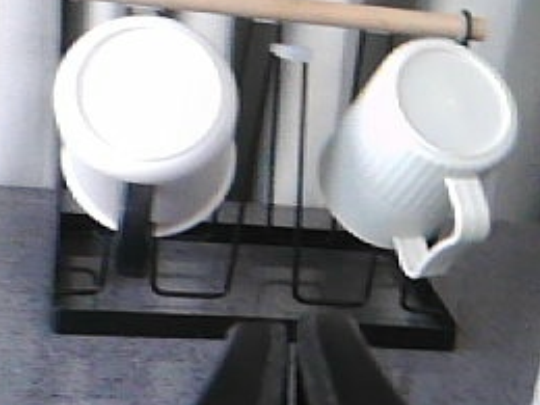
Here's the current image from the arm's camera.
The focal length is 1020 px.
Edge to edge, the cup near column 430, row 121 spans 3.3 in.
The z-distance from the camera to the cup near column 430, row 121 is 19.7 in.
